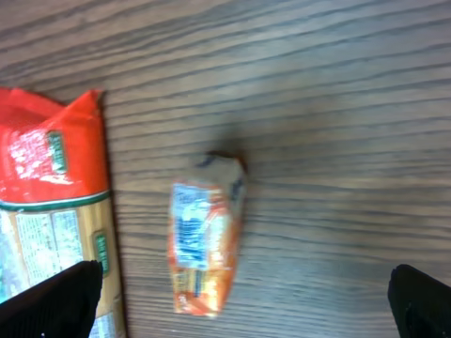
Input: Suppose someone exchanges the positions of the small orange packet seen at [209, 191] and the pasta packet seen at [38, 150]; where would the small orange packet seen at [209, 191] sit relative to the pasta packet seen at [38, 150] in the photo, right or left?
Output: left
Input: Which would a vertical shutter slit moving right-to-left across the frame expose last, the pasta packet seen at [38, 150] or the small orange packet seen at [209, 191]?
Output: the pasta packet
